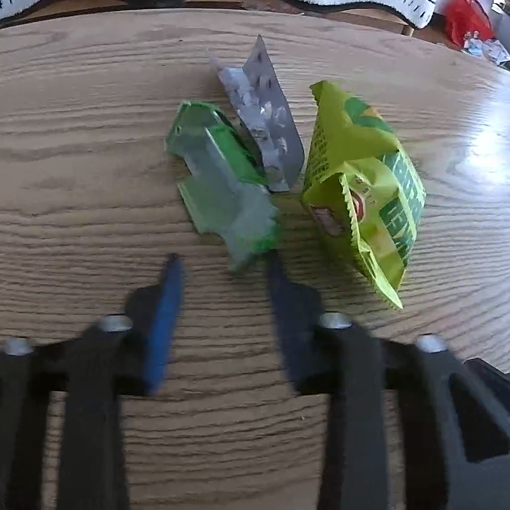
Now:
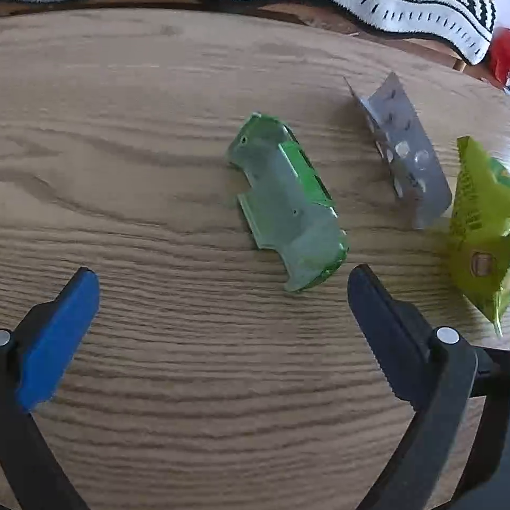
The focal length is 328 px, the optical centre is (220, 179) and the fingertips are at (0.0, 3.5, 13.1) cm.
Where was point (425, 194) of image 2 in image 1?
[286, 152]
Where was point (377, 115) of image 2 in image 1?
[246, 79]
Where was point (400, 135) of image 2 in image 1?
[265, 96]
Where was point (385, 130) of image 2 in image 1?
[252, 93]
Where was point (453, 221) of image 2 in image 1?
[305, 176]
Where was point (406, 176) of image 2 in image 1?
[271, 136]
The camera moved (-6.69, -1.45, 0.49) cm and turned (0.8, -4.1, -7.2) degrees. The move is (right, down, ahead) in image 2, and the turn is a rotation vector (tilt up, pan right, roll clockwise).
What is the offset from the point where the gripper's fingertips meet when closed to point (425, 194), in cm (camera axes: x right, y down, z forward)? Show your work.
Match in image 1: (286, 152)
Lens distortion: too large to triangulate
Depth by eye ≈ 14.7 cm
Right of the camera ≈ 10.7 cm
Down from the camera ≈ 0.8 cm
From the fingertips = (right, down, depth) - fingertips = (10.7, 0.8, 14.7) - (0.0, 3.5, 13.1) = (10.7, -2.7, 1.6) cm
If I closed now, would that point be between the fingertips? no
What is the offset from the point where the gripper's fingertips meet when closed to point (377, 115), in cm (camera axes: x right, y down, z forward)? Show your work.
Match in image 1: (246, 79)
Lens distortion: too large to triangulate
Depth by eye ≈ 19.2 cm
Right of the camera ≈ 10.1 cm
Down from the camera ≈ -4.2 cm
From the fingertips = (right, down, depth) - fingertips = (10.1, -4.2, 19.2) - (0.0, 3.5, 13.1) = (10.1, -7.7, 6.1) cm
If I closed now, would that point be between the fingertips? no
